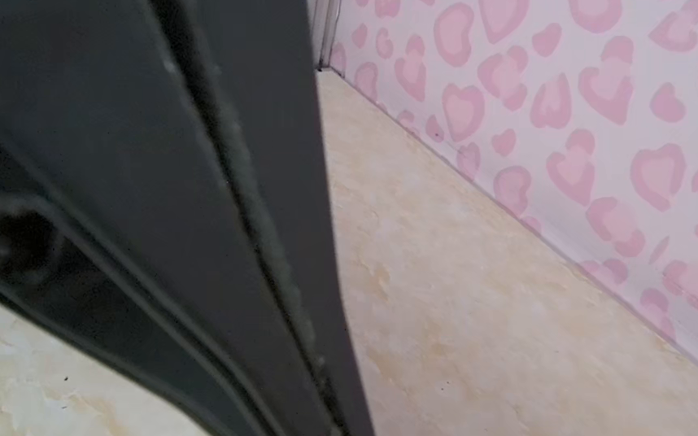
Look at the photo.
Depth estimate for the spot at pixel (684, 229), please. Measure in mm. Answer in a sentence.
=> Along the camera's viewing axis, the spot at pixel (684, 229) is 550 mm out.
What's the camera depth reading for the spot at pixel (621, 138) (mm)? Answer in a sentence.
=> As far as I can tell, the spot at pixel (621, 138) is 588 mm from the camera.
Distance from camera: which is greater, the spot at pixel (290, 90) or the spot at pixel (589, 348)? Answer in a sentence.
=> Between the spot at pixel (290, 90) and the spot at pixel (589, 348), the one lying at greater depth is the spot at pixel (589, 348).
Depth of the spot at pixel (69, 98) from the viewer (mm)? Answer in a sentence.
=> From the viewpoint of this photo, the spot at pixel (69, 98) is 61 mm away.
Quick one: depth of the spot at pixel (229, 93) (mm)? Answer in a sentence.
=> Relative to the camera, the spot at pixel (229, 93) sits at a depth of 72 mm.
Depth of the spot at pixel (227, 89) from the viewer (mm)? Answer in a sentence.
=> Along the camera's viewing axis, the spot at pixel (227, 89) is 72 mm out.
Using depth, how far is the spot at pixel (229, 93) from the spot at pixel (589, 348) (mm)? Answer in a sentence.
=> Taking depth into account, the spot at pixel (229, 93) and the spot at pixel (589, 348) are 528 mm apart.
